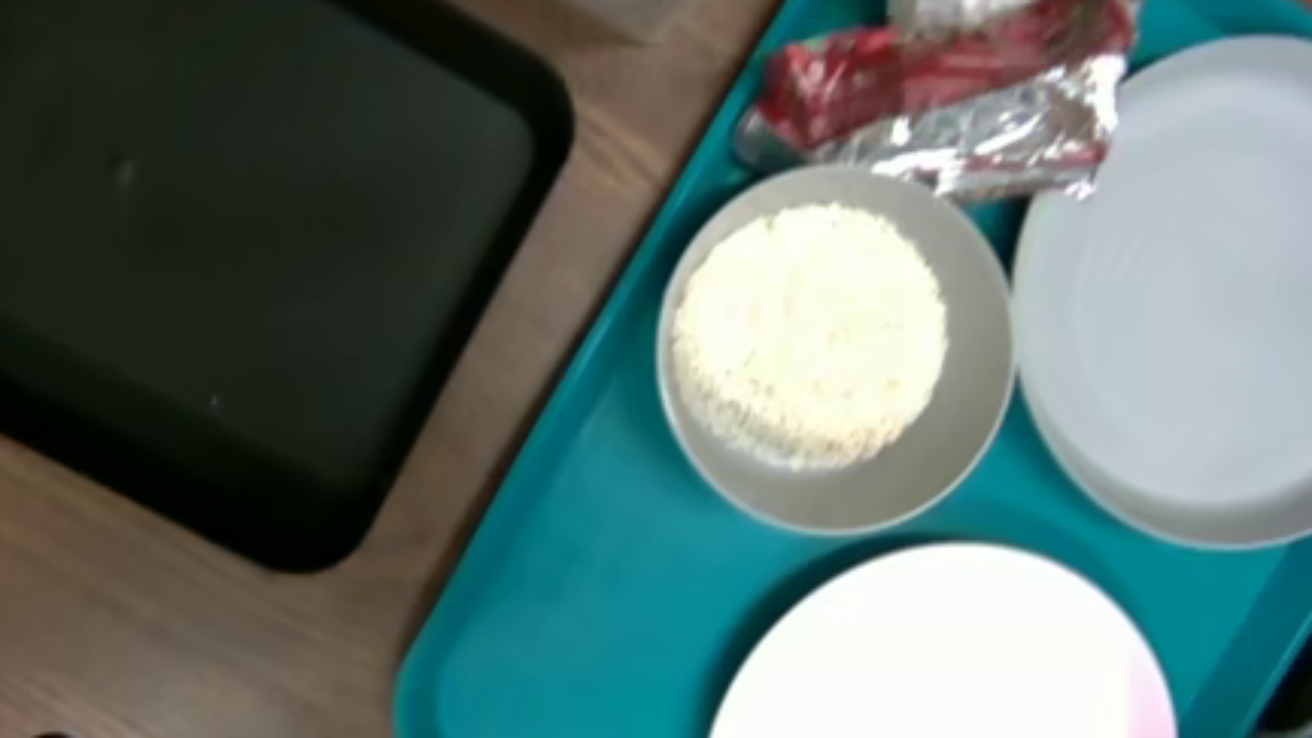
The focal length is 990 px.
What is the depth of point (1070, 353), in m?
0.373
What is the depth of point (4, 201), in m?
0.339
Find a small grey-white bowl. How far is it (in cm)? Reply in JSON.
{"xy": [857, 499], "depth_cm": 35.4}
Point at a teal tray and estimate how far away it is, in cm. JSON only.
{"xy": [621, 587], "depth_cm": 37.1}
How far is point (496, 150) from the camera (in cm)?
35.1
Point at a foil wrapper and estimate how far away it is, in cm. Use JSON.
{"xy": [973, 116], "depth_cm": 31.9}
